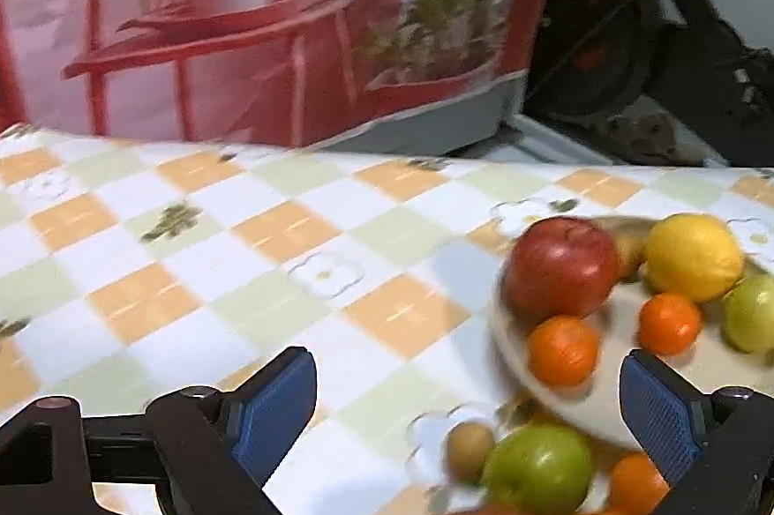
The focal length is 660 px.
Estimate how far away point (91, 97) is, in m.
0.74
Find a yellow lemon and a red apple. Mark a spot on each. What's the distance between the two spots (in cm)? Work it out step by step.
Yellow lemon: pixel (691, 250), depth ~ 37.2 cm
Red apple: pixel (564, 263), depth ~ 33.8 cm
Gap across the image ~ 8.3 cm
Depth gap = 37.2 - 33.8 = 3.4 cm
Straight-line distance = sqrt(gap across the image**2 + depth gap**2) = sqrt(8.3**2 + 3.4**2) = 9.0 cm
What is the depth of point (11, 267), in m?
0.35
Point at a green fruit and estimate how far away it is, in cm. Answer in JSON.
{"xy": [539, 466], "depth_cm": 24.9}
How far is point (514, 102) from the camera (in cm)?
148.7
